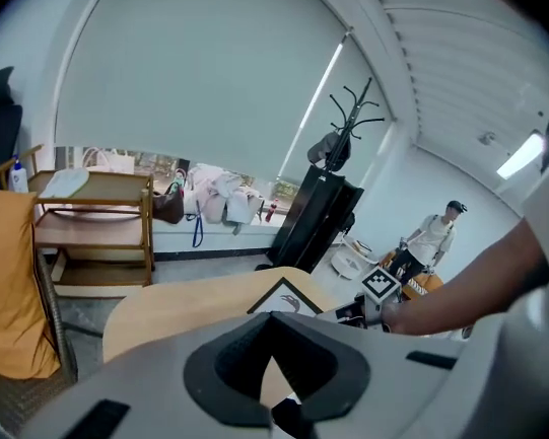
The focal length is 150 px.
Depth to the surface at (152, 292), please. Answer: Approx. 392 mm
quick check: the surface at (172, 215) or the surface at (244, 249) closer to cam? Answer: The surface at (172, 215)
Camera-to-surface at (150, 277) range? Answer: Approx. 649 mm
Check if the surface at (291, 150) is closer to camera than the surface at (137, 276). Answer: No
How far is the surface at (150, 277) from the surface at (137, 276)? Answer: Approx. 241 mm
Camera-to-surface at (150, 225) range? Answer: Approx. 730 mm
